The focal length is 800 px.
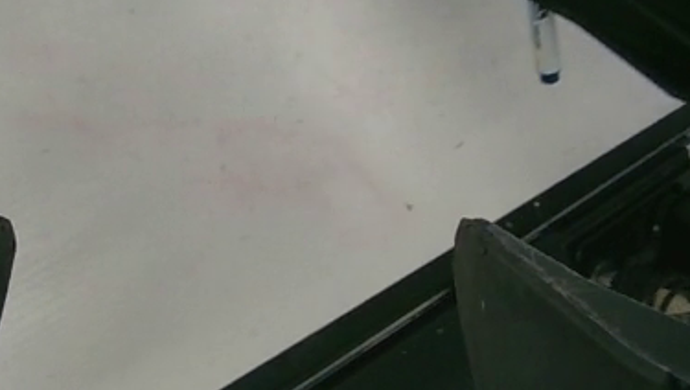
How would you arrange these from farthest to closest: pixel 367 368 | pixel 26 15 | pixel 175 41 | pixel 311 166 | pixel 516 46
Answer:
pixel 516 46 > pixel 367 368 > pixel 311 166 > pixel 175 41 > pixel 26 15

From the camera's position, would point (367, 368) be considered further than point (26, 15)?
Yes

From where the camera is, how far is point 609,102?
22.11 inches

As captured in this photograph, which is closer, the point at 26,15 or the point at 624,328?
the point at 624,328

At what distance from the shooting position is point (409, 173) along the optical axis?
466 mm

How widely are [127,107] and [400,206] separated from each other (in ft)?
0.571

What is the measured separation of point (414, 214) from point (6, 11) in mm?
253

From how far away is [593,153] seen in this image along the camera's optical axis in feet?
1.829

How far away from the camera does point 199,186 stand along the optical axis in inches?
15.33

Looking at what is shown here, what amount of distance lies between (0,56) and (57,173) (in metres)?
0.058

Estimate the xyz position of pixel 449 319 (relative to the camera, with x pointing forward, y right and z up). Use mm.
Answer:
(500, 62, -75)

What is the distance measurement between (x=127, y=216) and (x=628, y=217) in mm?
361

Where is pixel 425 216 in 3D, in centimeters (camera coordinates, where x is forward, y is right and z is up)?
(47.8, 4.6, -1.2)

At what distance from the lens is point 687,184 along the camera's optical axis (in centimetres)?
60.6

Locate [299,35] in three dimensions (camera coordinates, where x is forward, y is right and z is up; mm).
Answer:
(412, -25, 83)

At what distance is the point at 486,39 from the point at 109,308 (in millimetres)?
273

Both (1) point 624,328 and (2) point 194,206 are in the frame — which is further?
(2) point 194,206

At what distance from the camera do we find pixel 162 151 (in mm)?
376

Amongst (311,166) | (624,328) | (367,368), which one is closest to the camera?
(624,328)

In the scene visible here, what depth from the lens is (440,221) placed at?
0.485 metres

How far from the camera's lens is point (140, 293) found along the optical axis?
0.378 meters

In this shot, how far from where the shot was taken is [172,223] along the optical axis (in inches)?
15.08

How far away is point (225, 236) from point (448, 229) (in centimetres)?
15.0
